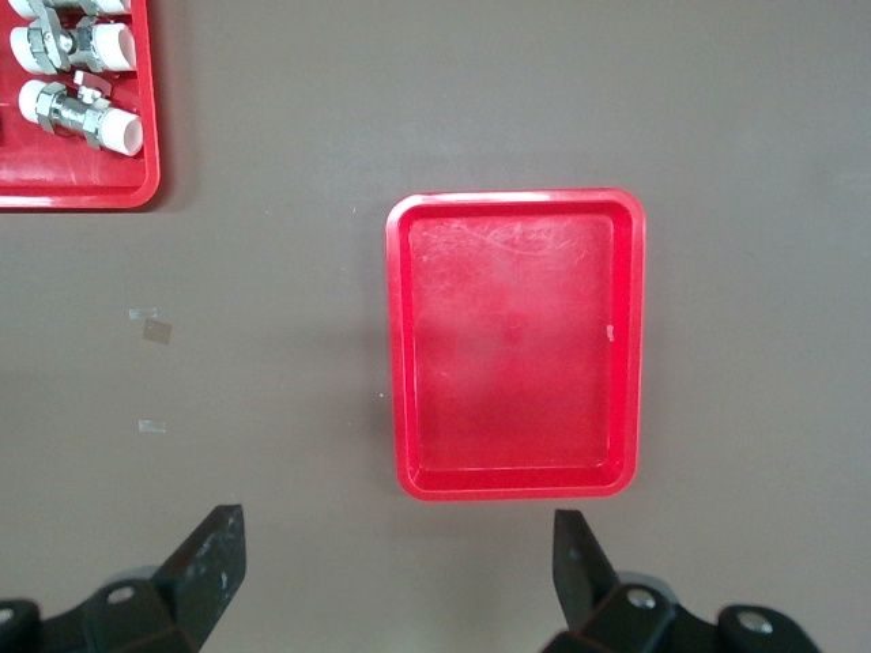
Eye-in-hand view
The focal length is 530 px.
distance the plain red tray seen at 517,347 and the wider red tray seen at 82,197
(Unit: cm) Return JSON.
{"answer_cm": 48.5}
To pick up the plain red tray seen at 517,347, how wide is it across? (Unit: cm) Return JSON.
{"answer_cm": 26.5}
